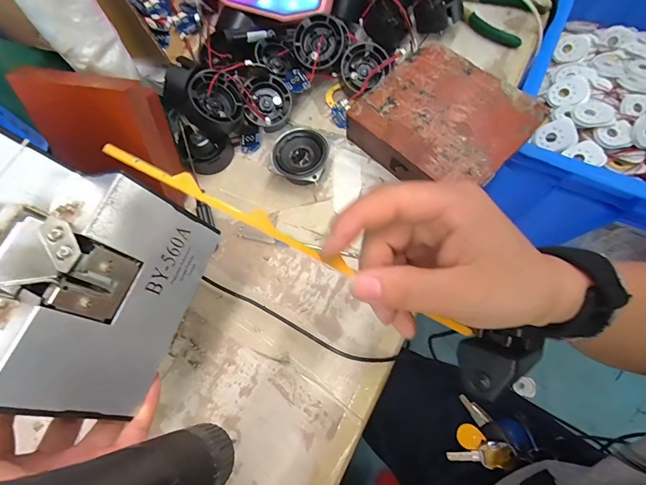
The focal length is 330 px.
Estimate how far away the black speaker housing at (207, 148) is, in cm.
35.3
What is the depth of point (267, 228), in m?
0.154
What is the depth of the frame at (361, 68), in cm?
36.0
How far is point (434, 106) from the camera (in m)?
0.315
